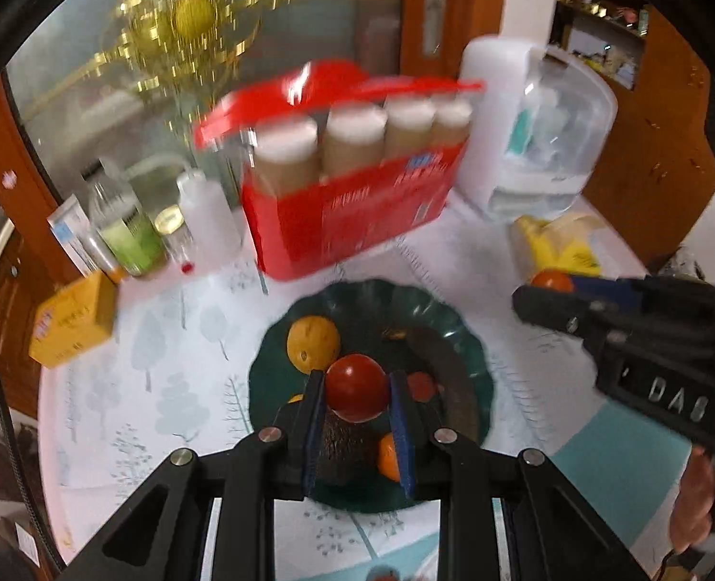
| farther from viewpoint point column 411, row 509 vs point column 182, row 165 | point column 182, row 165 |
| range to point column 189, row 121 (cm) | 33.1 |
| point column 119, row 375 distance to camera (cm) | 27.3 |
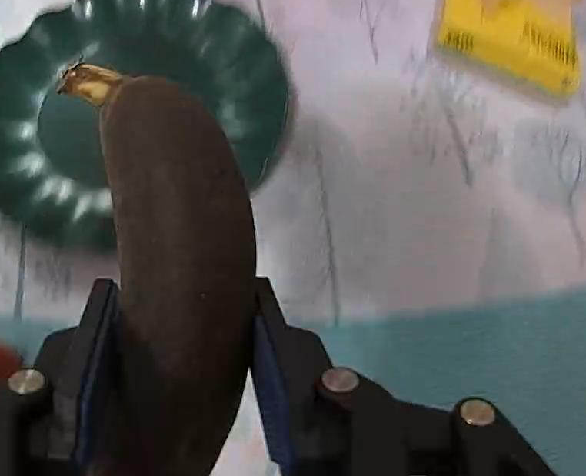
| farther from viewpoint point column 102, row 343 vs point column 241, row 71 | point column 241, row 71 |
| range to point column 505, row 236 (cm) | 32.1 |
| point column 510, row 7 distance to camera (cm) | 31.5 |
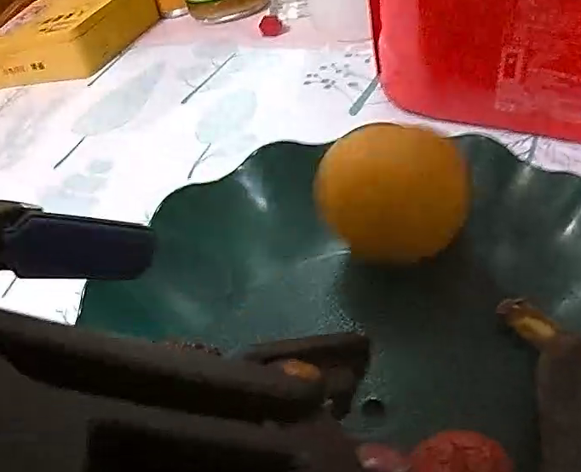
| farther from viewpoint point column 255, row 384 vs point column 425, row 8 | point column 425, row 8 |
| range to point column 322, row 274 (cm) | 20.4 |
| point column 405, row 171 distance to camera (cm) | 16.4 |
